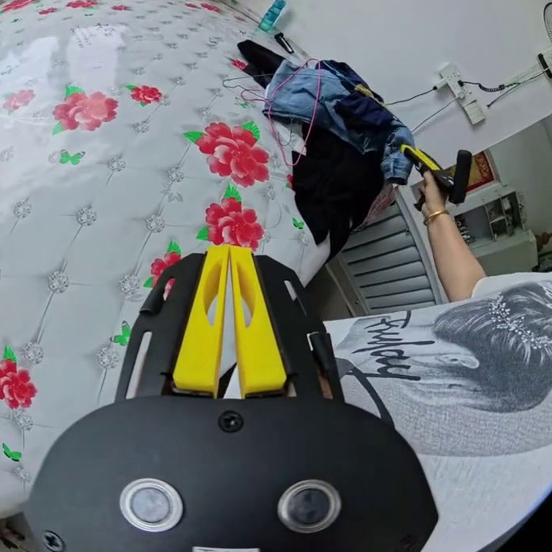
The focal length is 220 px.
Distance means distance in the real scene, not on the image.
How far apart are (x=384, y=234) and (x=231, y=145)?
115.6 cm

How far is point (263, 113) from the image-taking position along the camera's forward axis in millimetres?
585

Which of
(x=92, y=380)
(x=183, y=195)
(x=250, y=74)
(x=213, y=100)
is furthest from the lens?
(x=250, y=74)

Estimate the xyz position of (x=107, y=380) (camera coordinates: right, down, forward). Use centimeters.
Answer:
(-23.6, 16.5, 25.0)

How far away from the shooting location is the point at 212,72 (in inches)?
19.66

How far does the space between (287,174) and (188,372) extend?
609 millimetres

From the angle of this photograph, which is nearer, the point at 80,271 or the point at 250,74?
the point at 80,271

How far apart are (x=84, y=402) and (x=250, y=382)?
1.121 ft

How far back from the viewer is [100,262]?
0.894 ft

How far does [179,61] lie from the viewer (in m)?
0.429

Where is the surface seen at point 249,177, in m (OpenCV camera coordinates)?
(-0.059, -0.233, 0.495)

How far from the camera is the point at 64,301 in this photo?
229mm

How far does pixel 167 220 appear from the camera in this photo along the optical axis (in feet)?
1.165

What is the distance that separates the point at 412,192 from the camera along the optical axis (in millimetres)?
1151

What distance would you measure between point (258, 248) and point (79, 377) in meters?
0.402

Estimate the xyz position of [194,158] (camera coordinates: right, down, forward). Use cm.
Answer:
(-16.9, -24.9, 41.0)

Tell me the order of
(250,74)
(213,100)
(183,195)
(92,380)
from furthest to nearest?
(250,74)
(213,100)
(183,195)
(92,380)

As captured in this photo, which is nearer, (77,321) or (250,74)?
(77,321)

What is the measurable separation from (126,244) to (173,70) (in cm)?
54.1

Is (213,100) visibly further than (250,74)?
No

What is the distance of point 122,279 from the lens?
0.293 meters

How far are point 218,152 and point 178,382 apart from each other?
513 mm

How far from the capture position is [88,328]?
0.247m
